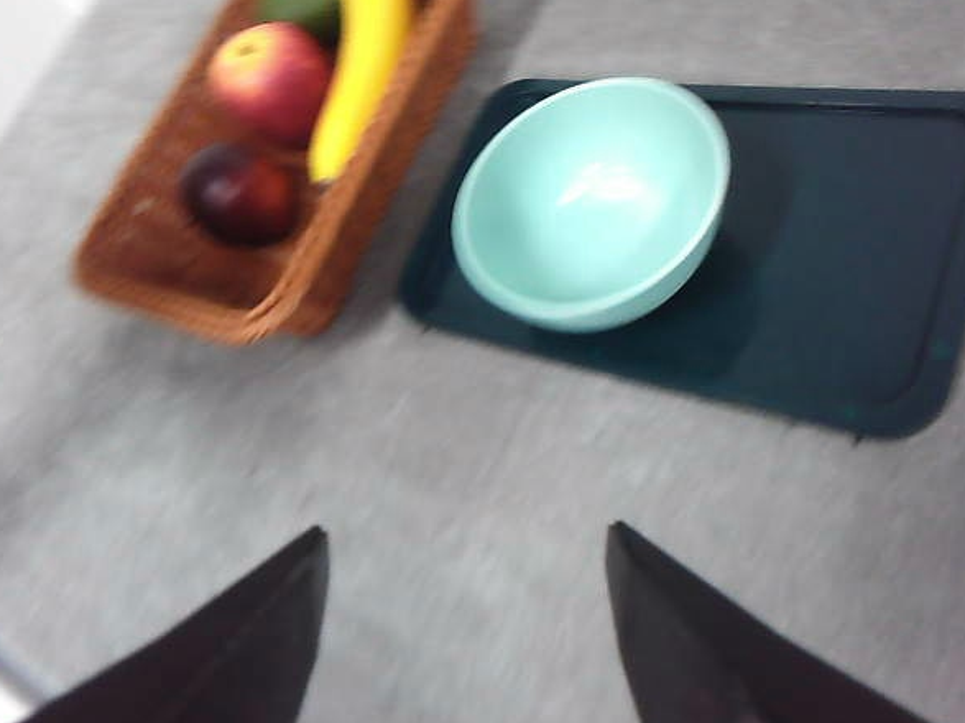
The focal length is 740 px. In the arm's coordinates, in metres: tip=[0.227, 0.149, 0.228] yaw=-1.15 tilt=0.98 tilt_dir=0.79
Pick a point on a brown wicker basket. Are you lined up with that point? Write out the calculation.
Brown wicker basket: pixel (170, 271)
Spot straight below the gripper: (714, 691)
Gap right in the picture ≈ -0.305 m
Gap up in the picture ≈ 0.267 m
Picture right, in the arm's axes = (cos(yaw), sin(yaw)) = (cos(-1.15), sin(-1.15)) = (0.408, -0.913)
Picture up, in the arm's axes = (-sin(yaw), cos(yaw)) = (0.913, 0.408)
Move = gap right × picture right + gap up × picture up = -0.305 × (0.408, -0.913) + 0.267 × (0.913, 0.408) = (0.119, 0.387) m
New position = tip + move = (0.227, 0.149) + (0.119, 0.387) = (0.346, 0.536) m
Distance to move = √(0.119² + 0.387²) = 0.405 m
Lined up (within 0.02 m)? 0.405 ≥ 0.02, so no
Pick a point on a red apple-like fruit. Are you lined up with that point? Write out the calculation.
Red apple-like fruit: pixel (272, 78)
Spot straight below the gripper: (714, 691)
Gap right in the picture ≈ -0.191 m
Gap up in the picture ≈ 0.341 m
Picture right, in the arm's axes = (cos(yaw), sin(yaw)) = (cos(-1.15), sin(-1.15)) = (0.408, -0.913)
Picture up, in the arm's axes = (-sin(yaw), cos(yaw)) = (0.913, 0.408)
Move = gap right × picture right + gap up × picture up = -0.191 × (0.408, -0.913) + 0.341 × (0.913, 0.408) = (0.233, 0.314) m
New position = tip + move = (0.227, 0.149) + (0.233, 0.314) = (0.460, 0.463) m
Distance to move = √(0.233² + 0.314²) = 0.391 m
Lined up (within 0.02 m)? 0.391 ≥ 0.02, so no
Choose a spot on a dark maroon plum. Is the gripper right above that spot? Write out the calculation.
Dark maroon plum: pixel (240, 196)
Spot straight below the gripper: (714, 691)
Gap right in the picture ≈ -0.212 m
Gap up in the picture ≈ 0.266 m
Picture right, in the arm's axes = (cos(yaw), sin(yaw)) = (cos(-1.15), sin(-1.15)) = (0.408, -0.913)
Picture up, in the arm's axes = (-sin(yaw), cos(yaw)) = (0.913, 0.408)
Move = gap right × picture right + gap up × picture up = -0.212 × (0.408, -0.913) + 0.266 × (0.913, 0.408) = (0.156, 0.302) m
New position = tip + move = (0.227, 0.149) + (0.156, 0.302) = (0.383, 0.451) m
Distance to move = √(0.156² + 0.302²) = 0.340 m
Lined up (within 0.02 m)? 0.340 ≥ 0.02, so no
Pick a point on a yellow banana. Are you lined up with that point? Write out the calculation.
Yellow banana: pixel (354, 66)
Spot straight below the gripper: (714, 691)
Gap right in the picture ≈ -0.142 m
Gap up in the picture ≈ 0.343 m
Picture right, in the arm's axes = (cos(yaw), sin(yaw)) = (cos(-1.15), sin(-1.15)) = (0.408, -0.913)
Picture up, in the arm's axes = (-sin(yaw), cos(yaw)) = (0.913, 0.408)
Move = gap right × picture right + gap up × picture up = -0.142 × (0.408, -0.913) + 0.343 × (0.913, 0.408) = (0.255, 0.270) m
New position = tip + move = (0.227, 0.149) + (0.255, 0.270) = (0.482, 0.419) m
Distance to move = √(0.255² + 0.270²) = 0.371 m
Lined up (within 0.02 m)? 0.371 ≥ 0.02, so no
